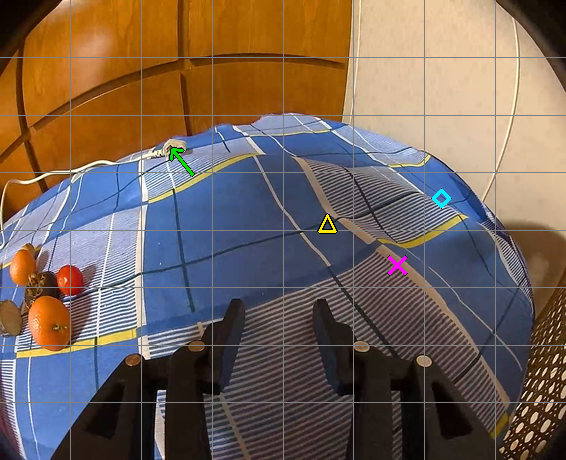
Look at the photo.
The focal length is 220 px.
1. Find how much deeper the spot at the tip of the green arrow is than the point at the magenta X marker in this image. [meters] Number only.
0.143
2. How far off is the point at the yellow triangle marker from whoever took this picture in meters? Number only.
0.187
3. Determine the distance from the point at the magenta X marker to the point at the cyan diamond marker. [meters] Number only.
0.207
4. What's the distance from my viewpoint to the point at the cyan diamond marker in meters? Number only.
0.244
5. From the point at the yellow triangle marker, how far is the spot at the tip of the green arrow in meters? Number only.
0.255
